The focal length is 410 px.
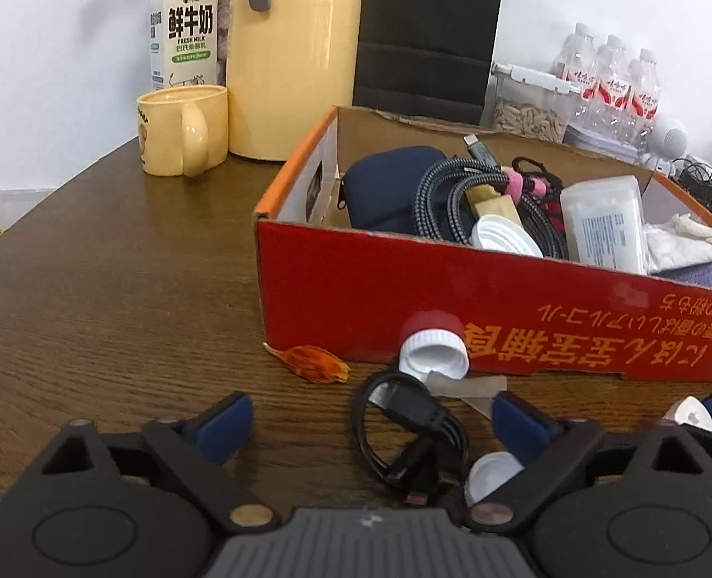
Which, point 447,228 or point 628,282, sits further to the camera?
point 447,228

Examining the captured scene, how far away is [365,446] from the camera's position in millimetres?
146

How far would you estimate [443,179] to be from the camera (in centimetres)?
20.0

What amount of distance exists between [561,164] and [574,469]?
341mm

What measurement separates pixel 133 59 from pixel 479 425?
2.462ft

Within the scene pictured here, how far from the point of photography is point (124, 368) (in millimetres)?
175

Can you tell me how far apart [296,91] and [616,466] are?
15.24 inches

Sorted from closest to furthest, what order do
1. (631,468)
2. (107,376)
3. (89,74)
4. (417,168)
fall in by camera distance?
(631,468)
(107,376)
(417,168)
(89,74)

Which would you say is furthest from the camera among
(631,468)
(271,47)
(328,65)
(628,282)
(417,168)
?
(328,65)

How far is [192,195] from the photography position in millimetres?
330

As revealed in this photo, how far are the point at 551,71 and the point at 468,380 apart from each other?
0.582 m

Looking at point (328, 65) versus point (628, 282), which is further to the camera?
point (328, 65)

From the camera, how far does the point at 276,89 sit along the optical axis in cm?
35.7

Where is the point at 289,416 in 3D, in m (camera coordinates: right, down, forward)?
(-0.028, 0.053, 0.165)

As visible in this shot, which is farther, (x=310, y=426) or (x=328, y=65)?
(x=328, y=65)

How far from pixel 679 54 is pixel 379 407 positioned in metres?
0.775

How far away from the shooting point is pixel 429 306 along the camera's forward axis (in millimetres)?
164

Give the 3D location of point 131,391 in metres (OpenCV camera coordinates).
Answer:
(-0.104, 0.047, 0.165)

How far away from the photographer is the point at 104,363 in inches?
6.89

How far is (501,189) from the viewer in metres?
0.213

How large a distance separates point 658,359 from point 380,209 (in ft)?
0.577

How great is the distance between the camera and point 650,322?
0.521 feet

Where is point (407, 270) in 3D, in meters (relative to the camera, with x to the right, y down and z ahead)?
(0.019, -0.007, 0.154)
